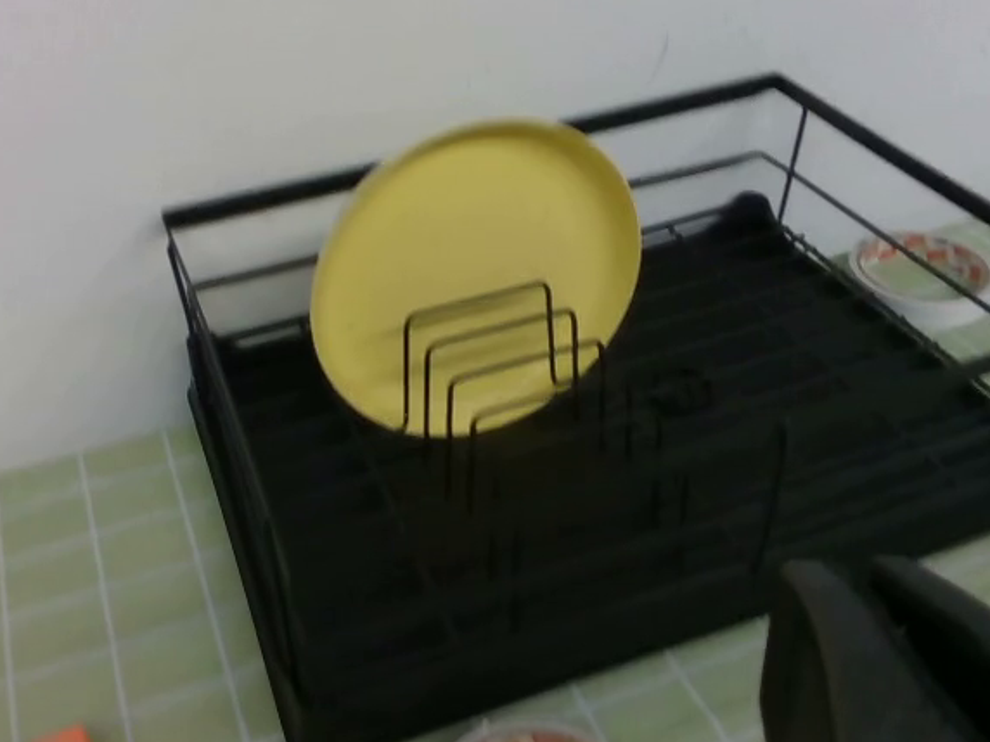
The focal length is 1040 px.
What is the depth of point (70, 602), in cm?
57.2
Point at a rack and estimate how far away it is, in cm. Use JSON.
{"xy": [293, 635], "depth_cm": 46.4}
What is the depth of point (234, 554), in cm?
59.0
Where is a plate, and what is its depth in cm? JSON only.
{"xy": [475, 253], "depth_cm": 60.1}
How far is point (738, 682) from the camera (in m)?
0.50
